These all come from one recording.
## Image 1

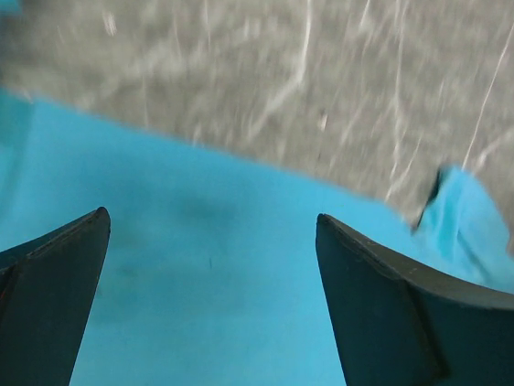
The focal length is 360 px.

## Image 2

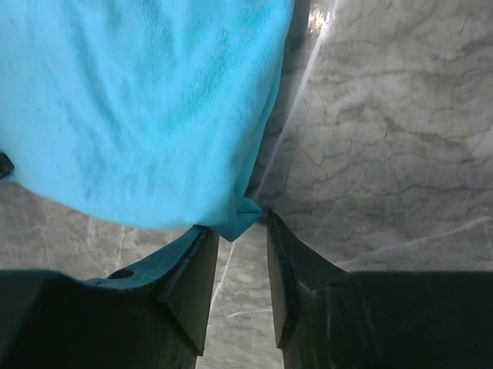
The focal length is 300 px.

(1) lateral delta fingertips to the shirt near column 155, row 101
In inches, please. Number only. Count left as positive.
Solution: 1.6
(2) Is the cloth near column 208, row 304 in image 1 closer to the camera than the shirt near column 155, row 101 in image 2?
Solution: No
